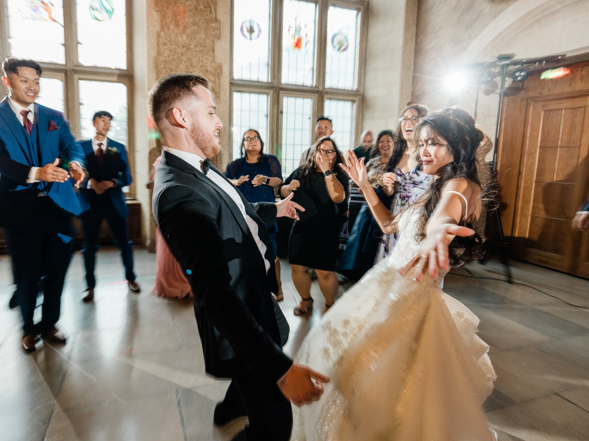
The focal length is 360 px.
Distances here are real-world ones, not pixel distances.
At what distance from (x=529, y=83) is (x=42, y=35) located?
6.46m

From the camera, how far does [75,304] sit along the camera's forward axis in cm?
295

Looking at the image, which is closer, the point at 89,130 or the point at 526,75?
the point at 526,75

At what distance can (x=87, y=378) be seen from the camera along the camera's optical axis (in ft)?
6.40

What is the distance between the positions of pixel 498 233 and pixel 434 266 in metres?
3.93

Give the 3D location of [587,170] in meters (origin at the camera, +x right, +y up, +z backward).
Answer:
(3.15, 0.54, -3.94)

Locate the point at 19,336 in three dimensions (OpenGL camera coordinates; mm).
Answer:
(-1887, -799, -2391)

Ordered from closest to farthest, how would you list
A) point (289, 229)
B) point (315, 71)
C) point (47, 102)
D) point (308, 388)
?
point (308, 388)
point (289, 229)
point (47, 102)
point (315, 71)

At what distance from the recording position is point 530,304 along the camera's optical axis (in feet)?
10.7

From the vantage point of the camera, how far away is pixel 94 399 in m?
1.78

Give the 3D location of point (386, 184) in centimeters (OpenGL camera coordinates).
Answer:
(66, 25, -258)

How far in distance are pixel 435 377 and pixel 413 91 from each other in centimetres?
515

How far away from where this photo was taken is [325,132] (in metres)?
4.09

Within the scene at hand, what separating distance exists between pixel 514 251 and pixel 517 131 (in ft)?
5.00

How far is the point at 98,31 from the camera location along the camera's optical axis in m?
5.09

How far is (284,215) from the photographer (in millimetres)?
1704

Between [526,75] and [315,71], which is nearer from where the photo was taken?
[526,75]

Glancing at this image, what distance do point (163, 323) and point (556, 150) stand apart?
460 centimetres

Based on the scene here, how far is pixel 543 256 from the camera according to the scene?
4.41 meters

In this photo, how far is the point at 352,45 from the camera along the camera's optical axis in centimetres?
616

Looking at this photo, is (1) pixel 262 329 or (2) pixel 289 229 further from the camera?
(2) pixel 289 229

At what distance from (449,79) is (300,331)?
11.6 feet

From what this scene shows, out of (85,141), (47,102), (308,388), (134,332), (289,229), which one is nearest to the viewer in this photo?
(308,388)
